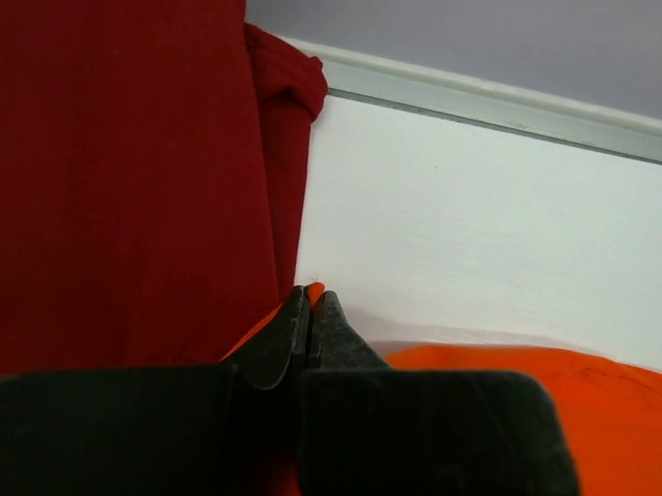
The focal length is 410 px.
Tell me how far into the scene point (235, 188) sits, measured from the camera.
approx. 203mm
Tell me how far into the scene point (417, 19) sits, measured from the camera.
approx. 239mm
Tell me how far into the scene point (486, 316) sits, measured from the camera.
approx. 240mm
Tell me how far into the scene point (416, 251) sits, measured from the camera.
approx. 244mm
Tell me how far into the scene point (435, 91) sits, measured from the camera.
approx. 272mm
